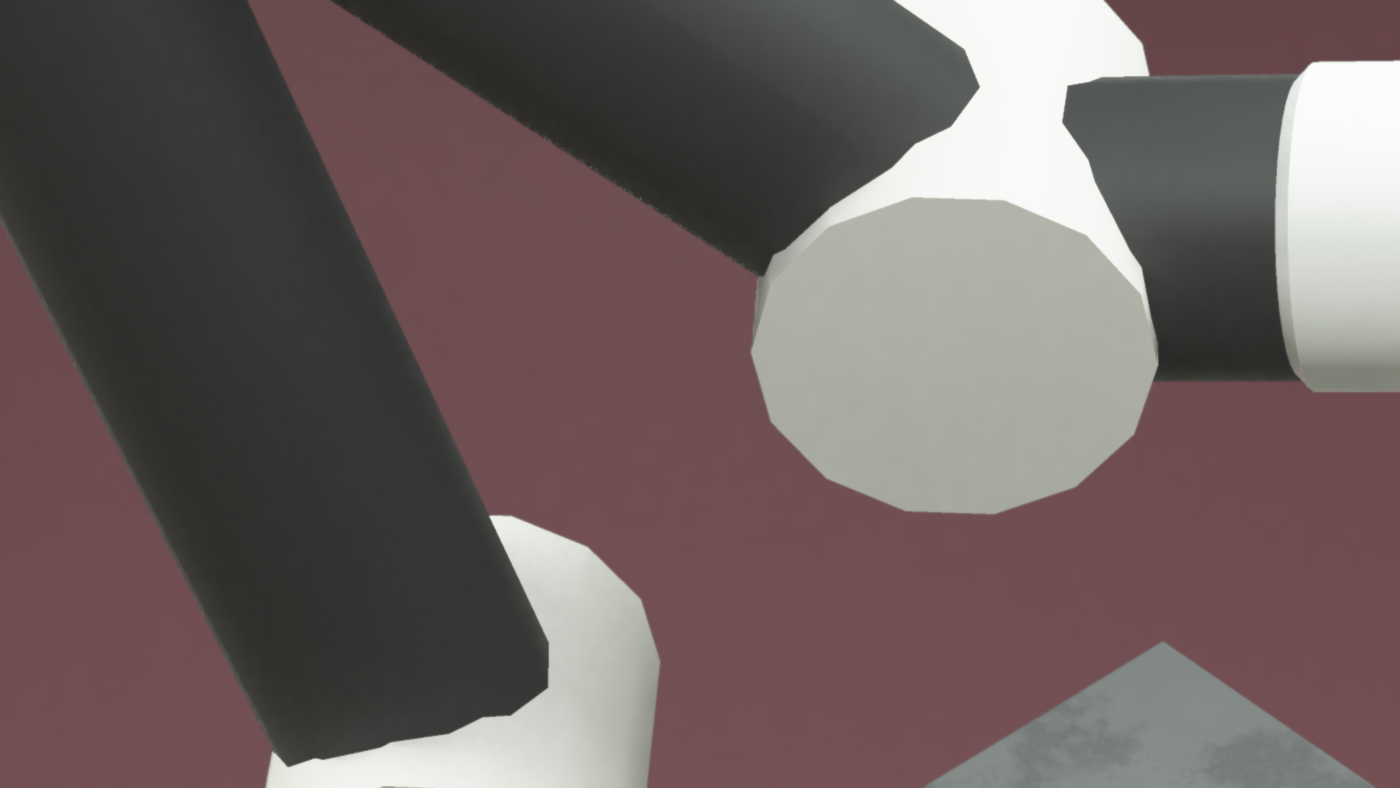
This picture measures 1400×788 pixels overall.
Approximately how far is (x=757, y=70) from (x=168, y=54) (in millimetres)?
114

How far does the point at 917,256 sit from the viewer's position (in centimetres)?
108.5

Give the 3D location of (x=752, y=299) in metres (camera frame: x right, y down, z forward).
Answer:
(0.027, -0.048, 2.815)

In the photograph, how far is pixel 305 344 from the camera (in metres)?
1.077

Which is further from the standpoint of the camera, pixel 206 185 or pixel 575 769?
pixel 575 769

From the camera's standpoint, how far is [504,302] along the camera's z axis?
281.2 centimetres

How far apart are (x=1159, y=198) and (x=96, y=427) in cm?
168.5

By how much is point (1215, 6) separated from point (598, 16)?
199.9 centimetres

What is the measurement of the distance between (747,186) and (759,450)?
1.638 m

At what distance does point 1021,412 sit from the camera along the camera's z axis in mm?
1107

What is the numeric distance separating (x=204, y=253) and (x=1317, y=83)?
0.728ft

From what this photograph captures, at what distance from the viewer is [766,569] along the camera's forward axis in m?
2.647

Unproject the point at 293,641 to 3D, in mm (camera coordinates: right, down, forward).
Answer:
(-81, 49, 1113)

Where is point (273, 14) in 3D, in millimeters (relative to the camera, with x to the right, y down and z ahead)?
(-231, -205, 3015)

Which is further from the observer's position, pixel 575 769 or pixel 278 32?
pixel 278 32

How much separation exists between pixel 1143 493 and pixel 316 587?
161.6 centimetres

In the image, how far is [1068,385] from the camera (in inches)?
43.38

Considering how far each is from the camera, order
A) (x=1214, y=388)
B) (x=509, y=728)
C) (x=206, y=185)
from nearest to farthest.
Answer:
(x=206, y=185)
(x=509, y=728)
(x=1214, y=388)

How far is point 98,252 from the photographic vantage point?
105.6 centimetres

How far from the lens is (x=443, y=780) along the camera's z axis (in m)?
1.118

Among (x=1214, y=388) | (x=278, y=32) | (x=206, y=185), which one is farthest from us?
(x=278, y=32)

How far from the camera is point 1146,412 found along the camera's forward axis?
2.743 m

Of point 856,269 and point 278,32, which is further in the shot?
point 278,32
